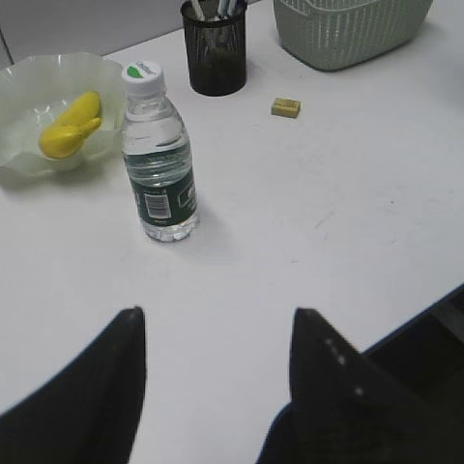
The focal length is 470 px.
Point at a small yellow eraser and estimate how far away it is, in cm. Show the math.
Position in the image: (288, 108)
Opposite edges: (271, 105), (299, 110)
Apparent size = sqrt((299 - 271)**2 + (110 - 105)**2) = 28 px
Physical size ~ 3.4 cm
Distance from the camera = focal length * physical size / apparent size = 470 * 3.4 / 28 = 57.1 cm
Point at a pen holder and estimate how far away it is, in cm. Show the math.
Position in the image: (216, 41)
Opposite edges: (186, 47), (245, 47)
Apparent size = 245 - 186 = 59 px
Physical size ~ 7.5 cm
Distance from the camera = focal length * physical size / apparent size = 470 * 7.5 / 59 = 59.7 cm
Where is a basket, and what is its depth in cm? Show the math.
Position in the image: (332, 34)
Opposite edges: (279, 35), (413, 35)
Apparent size = 413 - 279 = 134 px
Physical size ~ 17.9 cm
Distance from the camera = focal length * physical size / apparent size = 470 * 17.9 / 134 = 62.8 cm
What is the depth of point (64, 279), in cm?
44.4
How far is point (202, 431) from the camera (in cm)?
34.3
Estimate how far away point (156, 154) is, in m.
0.387
